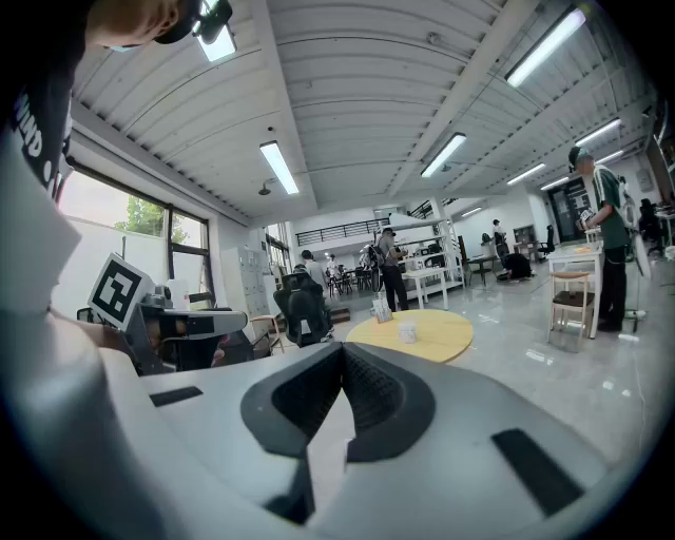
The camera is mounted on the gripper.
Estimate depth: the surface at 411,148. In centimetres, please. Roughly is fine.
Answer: 229
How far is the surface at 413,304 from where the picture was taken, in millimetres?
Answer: 3256
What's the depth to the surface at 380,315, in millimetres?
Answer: 895
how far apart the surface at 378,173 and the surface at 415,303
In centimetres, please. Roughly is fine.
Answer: 294
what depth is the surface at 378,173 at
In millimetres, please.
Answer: 3050
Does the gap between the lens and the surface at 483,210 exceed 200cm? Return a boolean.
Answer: True
